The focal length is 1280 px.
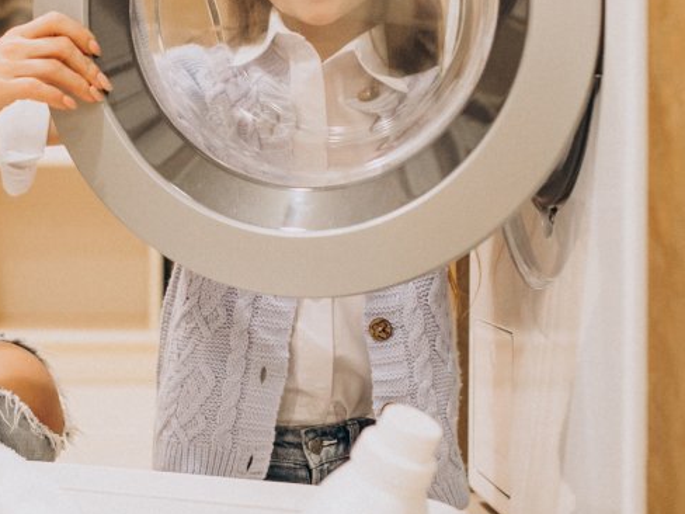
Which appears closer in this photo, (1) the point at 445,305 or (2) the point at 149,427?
(1) the point at 445,305

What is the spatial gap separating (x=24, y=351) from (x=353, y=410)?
0.35 m

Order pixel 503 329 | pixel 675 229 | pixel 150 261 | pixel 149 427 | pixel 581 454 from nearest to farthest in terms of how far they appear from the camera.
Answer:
1. pixel 675 229
2. pixel 581 454
3. pixel 503 329
4. pixel 149 427
5. pixel 150 261

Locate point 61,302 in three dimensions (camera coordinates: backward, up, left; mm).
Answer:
(-3187, -117, 712)

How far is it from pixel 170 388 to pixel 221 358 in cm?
6

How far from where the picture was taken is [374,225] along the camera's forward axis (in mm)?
1022

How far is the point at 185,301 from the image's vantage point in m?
1.23

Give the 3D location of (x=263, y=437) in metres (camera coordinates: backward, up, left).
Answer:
(-1.22, -0.17, 0.08)

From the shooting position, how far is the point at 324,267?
3.37ft

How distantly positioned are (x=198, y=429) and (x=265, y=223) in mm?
232

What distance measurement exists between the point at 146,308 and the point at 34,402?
195 cm

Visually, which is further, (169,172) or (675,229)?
(169,172)

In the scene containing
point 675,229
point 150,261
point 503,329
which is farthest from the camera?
point 150,261

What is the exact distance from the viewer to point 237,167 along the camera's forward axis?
3.80 ft

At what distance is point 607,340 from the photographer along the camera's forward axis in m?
0.98

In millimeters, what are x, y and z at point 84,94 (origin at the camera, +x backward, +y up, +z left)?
(-1046, 135, 214)

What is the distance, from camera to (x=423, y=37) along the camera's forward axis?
118 cm

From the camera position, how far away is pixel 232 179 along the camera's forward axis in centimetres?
114

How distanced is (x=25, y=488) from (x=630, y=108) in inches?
22.4

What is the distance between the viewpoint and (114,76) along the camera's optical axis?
1087 millimetres

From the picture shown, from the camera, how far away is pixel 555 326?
1094mm

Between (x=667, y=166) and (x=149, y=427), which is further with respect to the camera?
(x=149, y=427)
